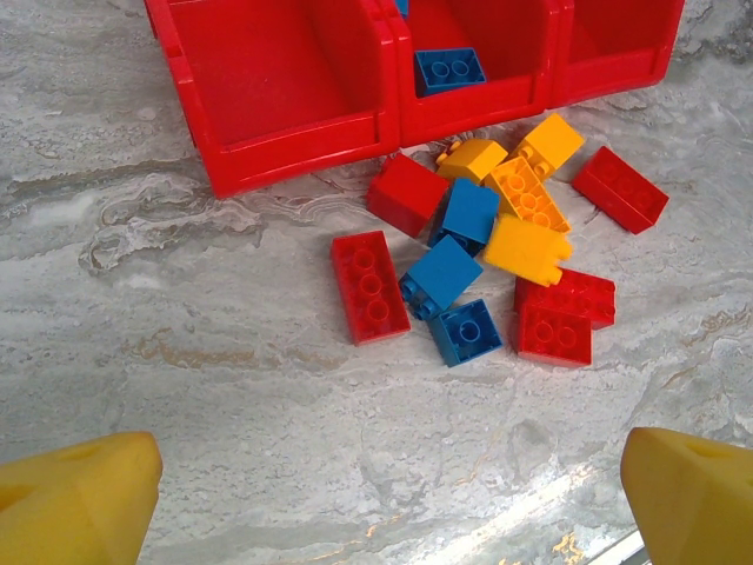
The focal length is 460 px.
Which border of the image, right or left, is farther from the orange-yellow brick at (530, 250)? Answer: left
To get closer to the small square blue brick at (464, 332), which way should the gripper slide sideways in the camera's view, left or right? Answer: right
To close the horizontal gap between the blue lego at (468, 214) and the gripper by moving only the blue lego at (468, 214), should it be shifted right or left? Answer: left
